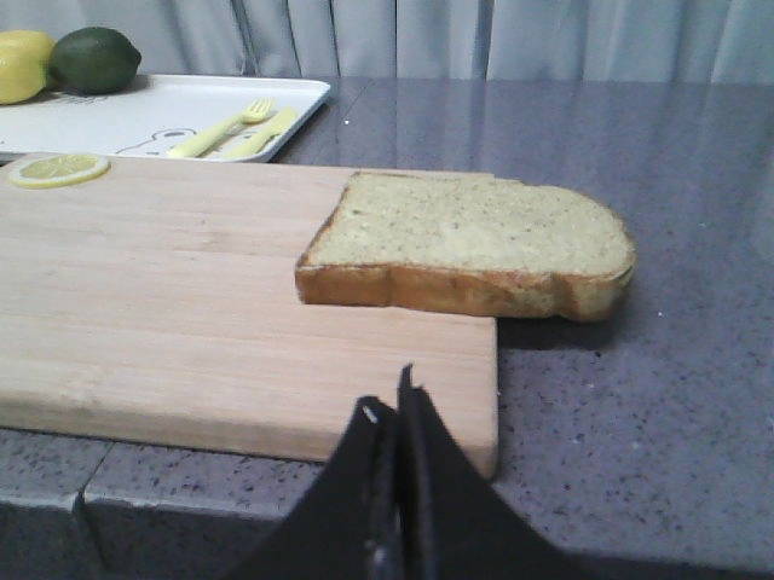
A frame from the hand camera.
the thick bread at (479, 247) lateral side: Right.
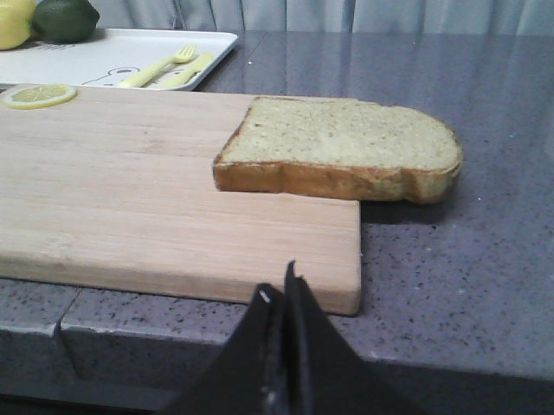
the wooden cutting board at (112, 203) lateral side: Left.
